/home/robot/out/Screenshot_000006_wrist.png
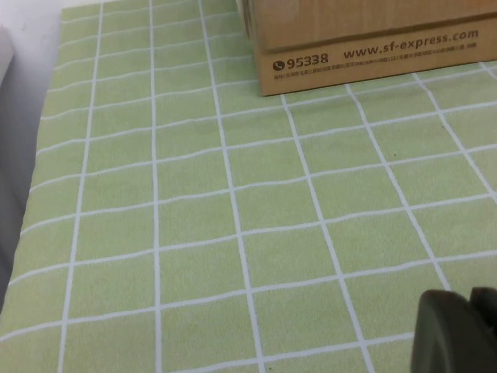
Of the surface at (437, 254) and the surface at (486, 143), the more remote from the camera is the surface at (486, 143).
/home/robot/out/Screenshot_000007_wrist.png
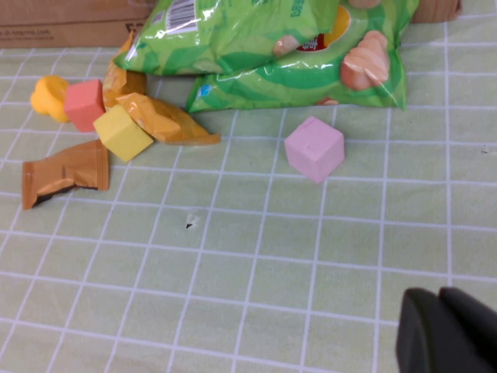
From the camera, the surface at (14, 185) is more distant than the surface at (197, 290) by 10 cm.
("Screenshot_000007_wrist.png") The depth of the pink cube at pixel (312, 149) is 38 cm.
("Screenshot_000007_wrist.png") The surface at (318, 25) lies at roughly 34 cm from the camera.
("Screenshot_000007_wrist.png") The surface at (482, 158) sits 38 cm from the camera.
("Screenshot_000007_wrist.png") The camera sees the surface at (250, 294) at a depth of 36 cm.
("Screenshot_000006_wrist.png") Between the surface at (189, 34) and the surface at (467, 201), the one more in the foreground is the surface at (467, 201).
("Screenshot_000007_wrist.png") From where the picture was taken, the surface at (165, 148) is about 46 cm away.
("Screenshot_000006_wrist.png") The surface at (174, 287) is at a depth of 32 cm.
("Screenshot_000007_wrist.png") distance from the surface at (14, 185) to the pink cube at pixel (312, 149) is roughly 30 cm
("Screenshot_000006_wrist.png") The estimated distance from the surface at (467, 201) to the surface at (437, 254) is 5 cm.
